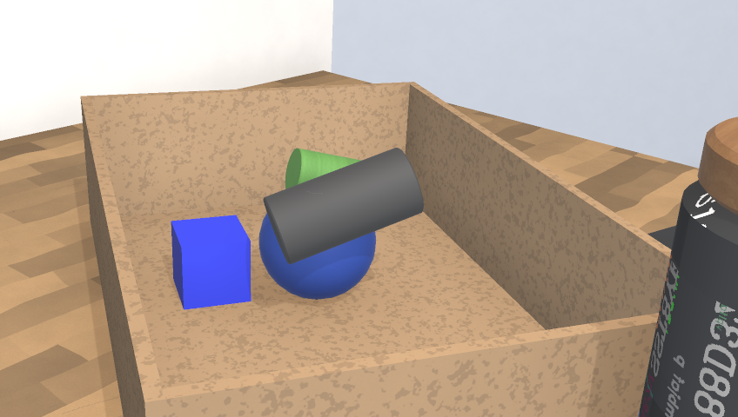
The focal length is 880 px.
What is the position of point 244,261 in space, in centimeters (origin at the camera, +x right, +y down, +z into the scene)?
(-5.9, 2.5, 41.9)

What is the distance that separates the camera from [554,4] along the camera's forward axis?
2947 mm

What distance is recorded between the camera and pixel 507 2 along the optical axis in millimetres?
2936

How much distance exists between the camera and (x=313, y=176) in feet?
1.441

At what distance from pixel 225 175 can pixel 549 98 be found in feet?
8.753

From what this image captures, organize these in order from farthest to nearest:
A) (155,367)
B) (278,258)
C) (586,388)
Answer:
(278,258) > (586,388) > (155,367)

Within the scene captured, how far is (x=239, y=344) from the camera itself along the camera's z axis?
15.41 inches

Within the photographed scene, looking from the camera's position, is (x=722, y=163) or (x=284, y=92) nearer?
(x=722, y=163)

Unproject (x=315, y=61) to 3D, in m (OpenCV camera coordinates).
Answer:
(-0.053, -0.146, 0.869)

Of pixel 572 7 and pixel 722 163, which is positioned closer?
pixel 722 163

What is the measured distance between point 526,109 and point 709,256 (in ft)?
9.576

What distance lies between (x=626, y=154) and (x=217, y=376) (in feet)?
1.387

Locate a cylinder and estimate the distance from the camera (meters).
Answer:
(344, 204), 0.374 meters

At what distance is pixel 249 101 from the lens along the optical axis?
0.515 meters

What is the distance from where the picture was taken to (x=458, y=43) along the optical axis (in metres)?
2.982

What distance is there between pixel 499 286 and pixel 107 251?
0.203 m

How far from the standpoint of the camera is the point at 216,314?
0.415m

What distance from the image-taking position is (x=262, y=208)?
1.759 ft
